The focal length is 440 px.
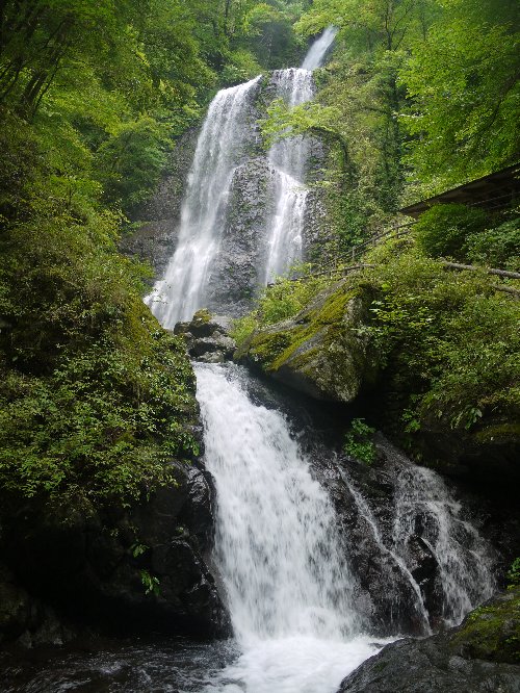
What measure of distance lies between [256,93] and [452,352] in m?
26.1

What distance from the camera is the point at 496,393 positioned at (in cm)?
666

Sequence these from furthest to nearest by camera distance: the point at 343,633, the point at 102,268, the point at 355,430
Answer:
the point at 355,430, the point at 102,268, the point at 343,633

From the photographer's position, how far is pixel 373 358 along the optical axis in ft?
28.7

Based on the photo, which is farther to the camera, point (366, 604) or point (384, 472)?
point (384, 472)

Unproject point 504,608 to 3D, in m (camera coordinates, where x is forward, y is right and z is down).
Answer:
(4.41, 2.45, 2.62)

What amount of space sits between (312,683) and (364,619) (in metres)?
1.68

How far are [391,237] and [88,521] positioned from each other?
12.6 meters

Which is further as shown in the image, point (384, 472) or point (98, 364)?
point (384, 472)

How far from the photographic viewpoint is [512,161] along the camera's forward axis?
430 inches

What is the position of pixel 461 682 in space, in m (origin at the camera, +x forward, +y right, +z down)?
(3.65, 1.66, 2.77)

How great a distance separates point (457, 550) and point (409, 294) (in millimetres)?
4589

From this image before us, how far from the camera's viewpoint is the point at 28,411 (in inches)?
201

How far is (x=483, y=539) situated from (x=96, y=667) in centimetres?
578

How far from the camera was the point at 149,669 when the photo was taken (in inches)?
181

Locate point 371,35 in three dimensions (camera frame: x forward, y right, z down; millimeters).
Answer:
(23062, 5844, -16228)

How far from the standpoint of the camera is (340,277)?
12719mm

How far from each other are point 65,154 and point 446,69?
29.2 ft

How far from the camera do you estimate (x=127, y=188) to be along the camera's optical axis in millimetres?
24453

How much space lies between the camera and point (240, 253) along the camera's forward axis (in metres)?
21.5

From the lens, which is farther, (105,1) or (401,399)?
(401,399)

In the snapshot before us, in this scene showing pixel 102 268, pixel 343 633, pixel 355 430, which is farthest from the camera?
pixel 355 430

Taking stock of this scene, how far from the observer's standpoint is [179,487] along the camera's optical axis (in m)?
5.68
